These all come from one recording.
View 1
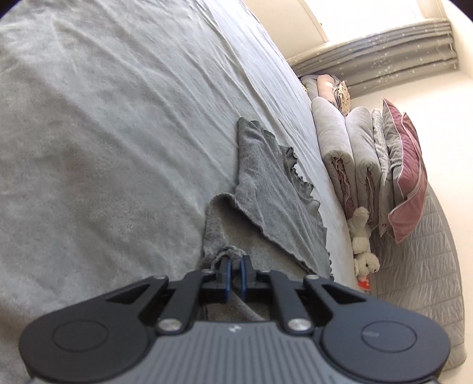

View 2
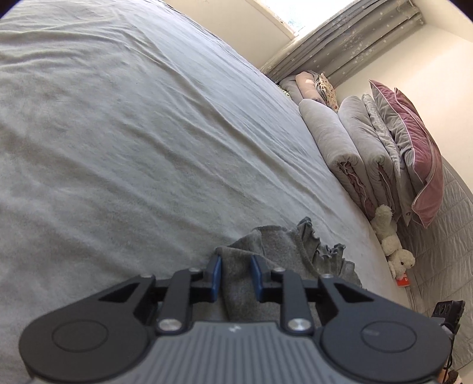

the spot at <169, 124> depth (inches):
8.0
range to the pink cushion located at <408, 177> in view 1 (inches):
25.6
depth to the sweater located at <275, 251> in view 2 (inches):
7.7
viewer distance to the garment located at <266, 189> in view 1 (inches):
10.2
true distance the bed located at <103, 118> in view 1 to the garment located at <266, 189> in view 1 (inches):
7.6
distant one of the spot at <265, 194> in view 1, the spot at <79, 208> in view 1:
spot at <265, 194> in view 1
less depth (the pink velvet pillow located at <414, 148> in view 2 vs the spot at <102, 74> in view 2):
spot at <102, 74> in view 2
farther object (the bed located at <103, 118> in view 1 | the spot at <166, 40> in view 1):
spot at <166, 40> in view 1
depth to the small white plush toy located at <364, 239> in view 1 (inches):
33.2
